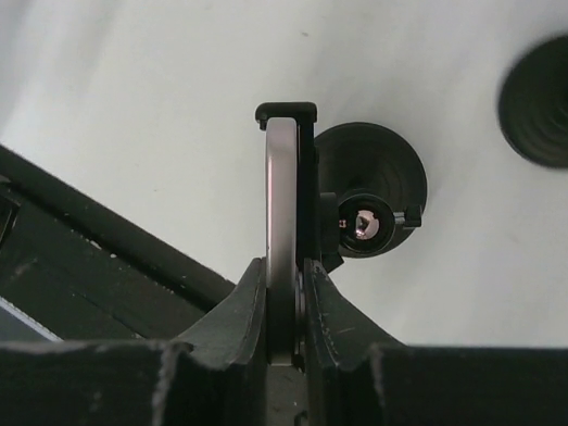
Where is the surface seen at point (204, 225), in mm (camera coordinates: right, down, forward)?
(-81, 13, 438)

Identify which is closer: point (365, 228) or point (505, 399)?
point (505, 399)

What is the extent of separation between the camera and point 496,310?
36.9 cm

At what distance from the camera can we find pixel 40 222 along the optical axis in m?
0.48

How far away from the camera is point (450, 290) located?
1.242ft

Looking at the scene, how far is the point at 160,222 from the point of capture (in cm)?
45.0

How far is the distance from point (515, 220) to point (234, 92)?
0.29 m

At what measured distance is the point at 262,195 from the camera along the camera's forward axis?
1.379ft

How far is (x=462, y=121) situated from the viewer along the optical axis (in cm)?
37.0

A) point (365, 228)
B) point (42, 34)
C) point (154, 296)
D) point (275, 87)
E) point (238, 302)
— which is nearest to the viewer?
point (238, 302)

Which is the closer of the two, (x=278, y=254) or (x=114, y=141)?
(x=278, y=254)

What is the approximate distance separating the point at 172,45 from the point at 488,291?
15.27 inches

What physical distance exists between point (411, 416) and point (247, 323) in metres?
0.06

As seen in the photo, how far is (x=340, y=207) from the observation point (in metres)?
0.19

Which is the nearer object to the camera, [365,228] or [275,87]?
[365,228]

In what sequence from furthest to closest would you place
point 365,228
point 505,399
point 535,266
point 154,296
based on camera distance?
point 154,296 → point 535,266 → point 365,228 → point 505,399

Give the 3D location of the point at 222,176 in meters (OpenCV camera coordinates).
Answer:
(-0.062, -0.037, 0.430)

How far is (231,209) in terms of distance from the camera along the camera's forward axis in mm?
429

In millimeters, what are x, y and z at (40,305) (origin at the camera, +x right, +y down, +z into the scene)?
(-277, 106, 483)

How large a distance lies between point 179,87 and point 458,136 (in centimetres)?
27.6

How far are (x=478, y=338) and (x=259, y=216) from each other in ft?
0.76

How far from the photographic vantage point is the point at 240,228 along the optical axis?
42.8cm

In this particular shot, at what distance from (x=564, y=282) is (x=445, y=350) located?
0.40m
